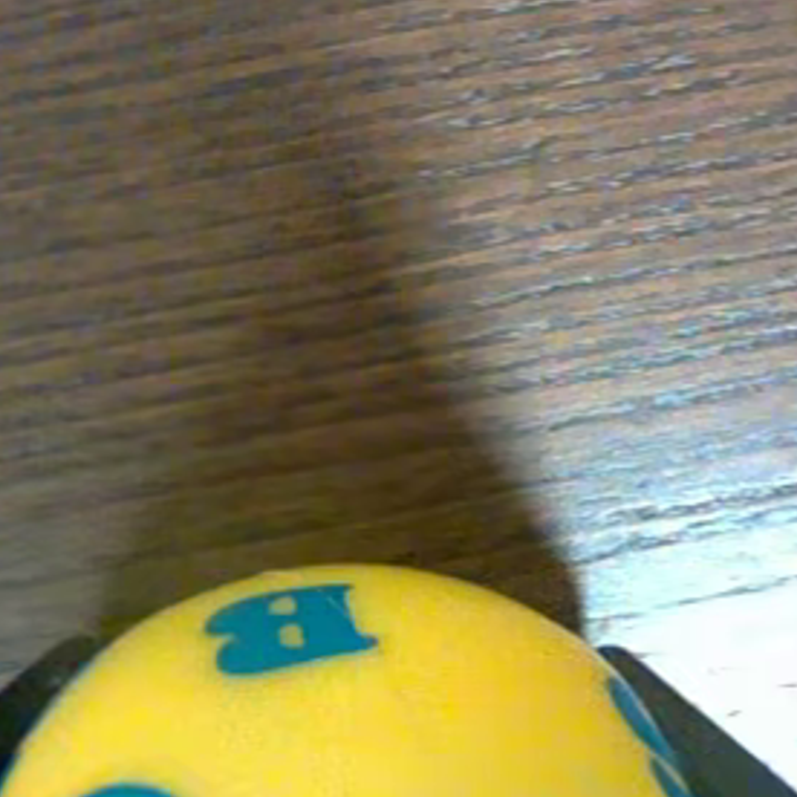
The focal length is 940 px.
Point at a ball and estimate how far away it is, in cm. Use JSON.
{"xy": [345, 720], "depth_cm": 6.6}
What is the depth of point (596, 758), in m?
0.066
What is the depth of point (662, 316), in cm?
9.6
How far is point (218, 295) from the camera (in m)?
0.094
